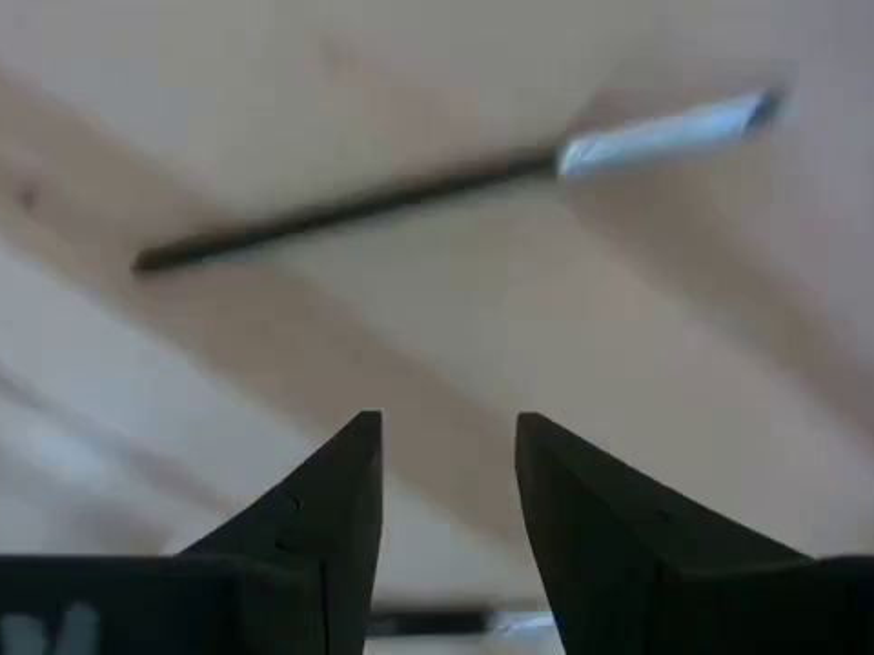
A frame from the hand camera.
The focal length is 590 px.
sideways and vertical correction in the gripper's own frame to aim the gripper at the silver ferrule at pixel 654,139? 4.7 cm right, then 4.9 cm up.
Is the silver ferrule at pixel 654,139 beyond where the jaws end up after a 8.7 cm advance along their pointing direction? No.
